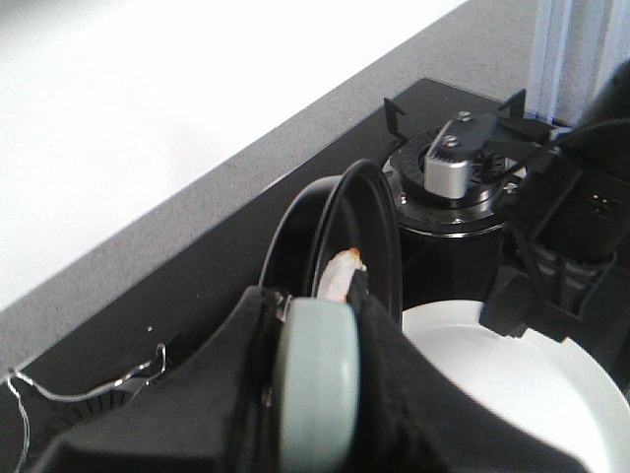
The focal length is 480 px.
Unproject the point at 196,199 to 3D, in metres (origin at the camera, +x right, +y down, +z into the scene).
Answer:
(-0.155, -0.020, 0.627)

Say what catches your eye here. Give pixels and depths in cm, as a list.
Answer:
- pan (379, 232): 25.5 cm

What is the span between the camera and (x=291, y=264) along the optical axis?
5.75 inches

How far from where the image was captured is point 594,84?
626 millimetres

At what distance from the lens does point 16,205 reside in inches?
20.43

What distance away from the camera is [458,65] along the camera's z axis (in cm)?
72.9

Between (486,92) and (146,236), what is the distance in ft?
1.602

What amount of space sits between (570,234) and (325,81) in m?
0.517

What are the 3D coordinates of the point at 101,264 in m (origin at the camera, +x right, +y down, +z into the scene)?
(-0.253, 0.059, 0.575)

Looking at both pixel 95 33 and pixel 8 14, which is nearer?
pixel 8 14

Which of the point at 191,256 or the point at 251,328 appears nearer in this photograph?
the point at 251,328

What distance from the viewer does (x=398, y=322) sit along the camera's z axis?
0.271 metres

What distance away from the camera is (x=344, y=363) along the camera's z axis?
84 mm

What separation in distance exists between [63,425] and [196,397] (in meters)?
0.396

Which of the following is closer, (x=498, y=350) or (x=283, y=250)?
(x=283, y=250)

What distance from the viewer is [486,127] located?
287 mm

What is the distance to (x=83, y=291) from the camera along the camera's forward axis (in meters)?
0.550

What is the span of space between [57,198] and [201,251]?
16.9 centimetres
